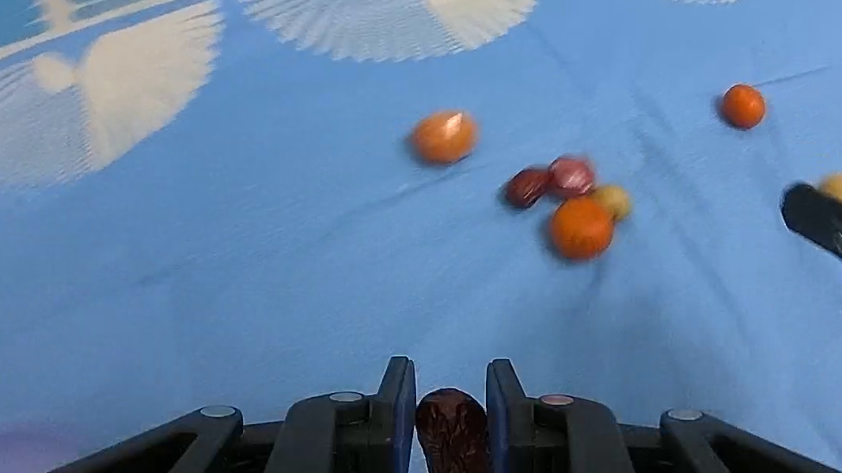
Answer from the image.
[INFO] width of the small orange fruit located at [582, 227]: 3.8 cm
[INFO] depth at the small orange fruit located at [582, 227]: 34.3 cm
